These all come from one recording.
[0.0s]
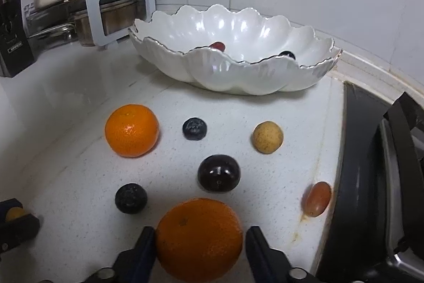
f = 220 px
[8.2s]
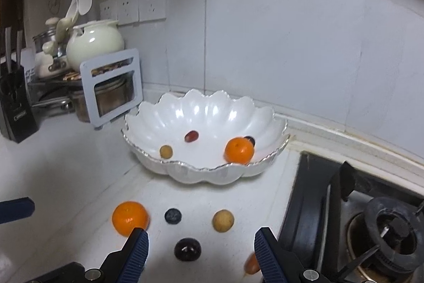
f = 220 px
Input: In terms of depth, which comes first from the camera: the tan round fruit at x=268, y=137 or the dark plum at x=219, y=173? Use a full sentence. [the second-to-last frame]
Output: Between the tan round fruit at x=268, y=137 and the dark plum at x=219, y=173, the lens is nearest to the dark plum.
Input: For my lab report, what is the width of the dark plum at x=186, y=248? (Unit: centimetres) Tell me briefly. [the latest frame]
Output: Width-wise, the dark plum at x=186, y=248 comes in at 2.9 cm.
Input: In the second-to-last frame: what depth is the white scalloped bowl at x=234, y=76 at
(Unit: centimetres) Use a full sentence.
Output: The depth of the white scalloped bowl at x=234, y=76 is 18.4 cm.
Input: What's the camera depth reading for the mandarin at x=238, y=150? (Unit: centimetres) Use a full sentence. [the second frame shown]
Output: Along the camera's viewing axis, the mandarin at x=238, y=150 is 33.9 cm out.
